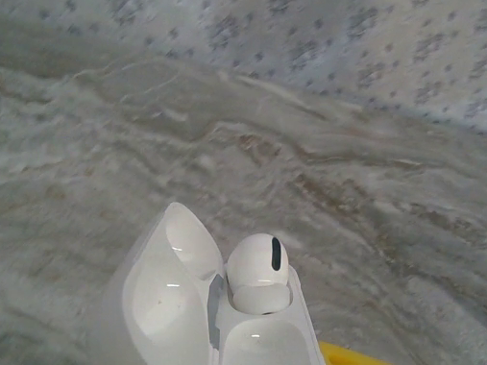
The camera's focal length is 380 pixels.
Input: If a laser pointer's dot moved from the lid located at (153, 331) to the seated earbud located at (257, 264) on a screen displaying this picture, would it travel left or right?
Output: right
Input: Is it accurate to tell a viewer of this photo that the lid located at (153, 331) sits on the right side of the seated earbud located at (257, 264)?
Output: no
